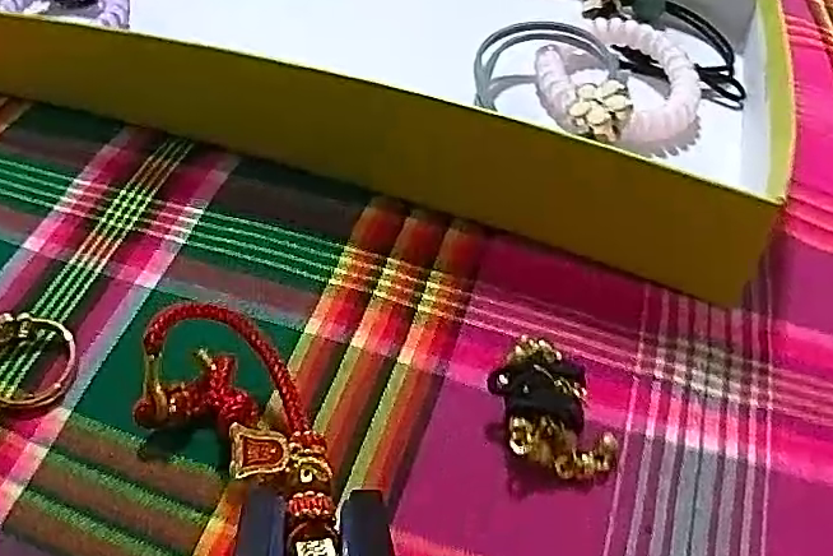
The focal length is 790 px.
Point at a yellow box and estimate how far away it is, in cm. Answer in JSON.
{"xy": [694, 231], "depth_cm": 15.6}
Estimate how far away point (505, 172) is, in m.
0.171
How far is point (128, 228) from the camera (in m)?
0.192
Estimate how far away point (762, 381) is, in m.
0.154
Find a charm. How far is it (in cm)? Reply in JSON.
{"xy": [539, 380], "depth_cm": 14.4}
